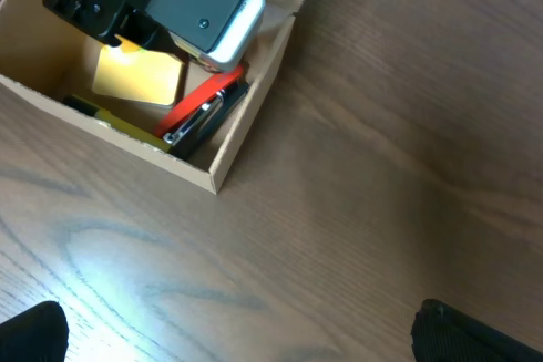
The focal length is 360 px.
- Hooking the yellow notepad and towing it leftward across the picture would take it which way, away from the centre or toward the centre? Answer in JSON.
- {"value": "away from the centre"}
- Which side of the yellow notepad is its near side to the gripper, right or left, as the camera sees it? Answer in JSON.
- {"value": "right"}
